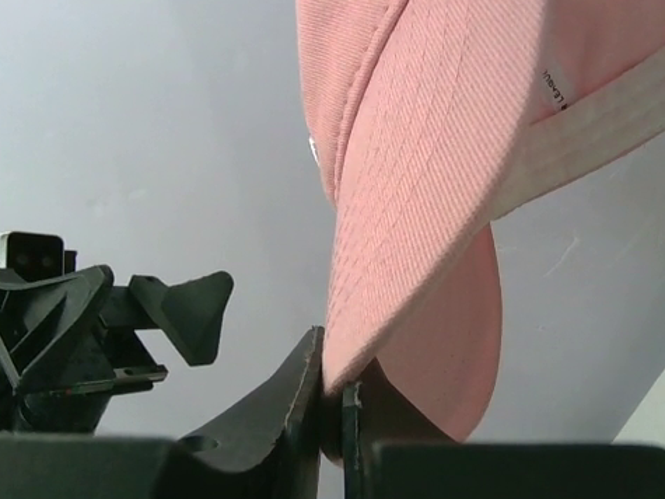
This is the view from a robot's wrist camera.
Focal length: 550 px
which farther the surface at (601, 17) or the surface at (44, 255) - the surface at (44, 255)
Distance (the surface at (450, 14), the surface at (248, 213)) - 60.8cm
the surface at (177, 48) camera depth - 65.6cm
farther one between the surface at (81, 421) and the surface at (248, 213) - the surface at (248, 213)
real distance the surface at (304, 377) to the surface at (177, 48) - 63.2cm
